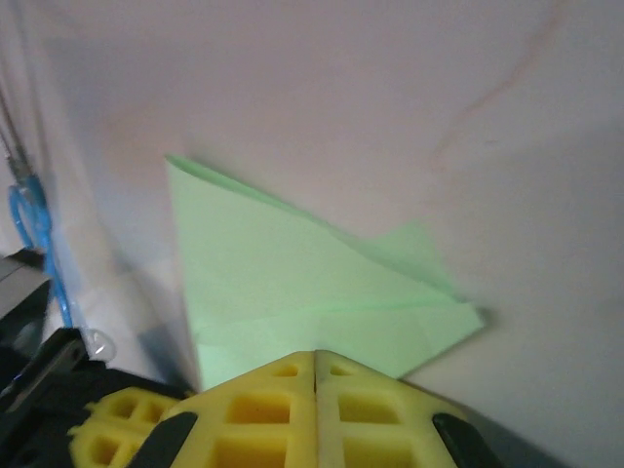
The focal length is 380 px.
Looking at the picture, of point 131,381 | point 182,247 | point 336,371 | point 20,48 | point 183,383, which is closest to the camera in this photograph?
point 336,371

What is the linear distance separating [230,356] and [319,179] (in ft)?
0.275

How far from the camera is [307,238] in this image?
0.273 feet

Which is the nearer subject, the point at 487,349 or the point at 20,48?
the point at 487,349

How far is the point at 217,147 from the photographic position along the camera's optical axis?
9.8 centimetres

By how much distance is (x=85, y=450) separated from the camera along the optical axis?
0.135 meters

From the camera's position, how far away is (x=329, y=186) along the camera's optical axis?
7.4 centimetres

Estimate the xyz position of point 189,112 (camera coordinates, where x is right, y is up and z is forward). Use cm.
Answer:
(-3.3, 3.3, 10.3)

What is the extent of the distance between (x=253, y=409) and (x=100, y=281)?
0.219 meters

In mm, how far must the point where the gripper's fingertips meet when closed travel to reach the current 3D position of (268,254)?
31

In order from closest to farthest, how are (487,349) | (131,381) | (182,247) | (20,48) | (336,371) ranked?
(487,349) → (336,371) → (182,247) → (131,381) → (20,48)

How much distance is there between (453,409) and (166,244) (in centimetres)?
11.5

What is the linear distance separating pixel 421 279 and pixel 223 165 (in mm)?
59

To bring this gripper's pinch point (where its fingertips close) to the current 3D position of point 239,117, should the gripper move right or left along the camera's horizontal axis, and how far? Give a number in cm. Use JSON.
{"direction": "left", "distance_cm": 1.8}

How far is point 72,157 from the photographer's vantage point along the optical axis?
206 mm

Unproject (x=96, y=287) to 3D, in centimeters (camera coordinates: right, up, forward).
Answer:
(-15.0, -3.7, 26.7)

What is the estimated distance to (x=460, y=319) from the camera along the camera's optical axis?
6.2cm

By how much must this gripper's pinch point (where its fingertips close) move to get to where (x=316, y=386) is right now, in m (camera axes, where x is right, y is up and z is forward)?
(0.000, 0.005, -0.021)

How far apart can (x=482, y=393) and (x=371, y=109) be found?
0.164 feet

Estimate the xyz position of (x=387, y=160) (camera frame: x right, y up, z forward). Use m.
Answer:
(0.013, 0.012, 0.063)

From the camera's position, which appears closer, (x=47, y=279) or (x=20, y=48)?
(x=47, y=279)

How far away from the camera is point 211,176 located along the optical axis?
0.105m

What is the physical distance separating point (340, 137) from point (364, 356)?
0.150 ft

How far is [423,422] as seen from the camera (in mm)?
61

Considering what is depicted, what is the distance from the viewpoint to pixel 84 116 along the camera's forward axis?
0.559 feet

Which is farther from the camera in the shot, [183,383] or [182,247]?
[183,383]

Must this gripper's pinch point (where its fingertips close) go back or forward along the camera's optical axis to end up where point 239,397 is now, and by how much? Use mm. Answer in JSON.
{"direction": "back", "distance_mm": 23}
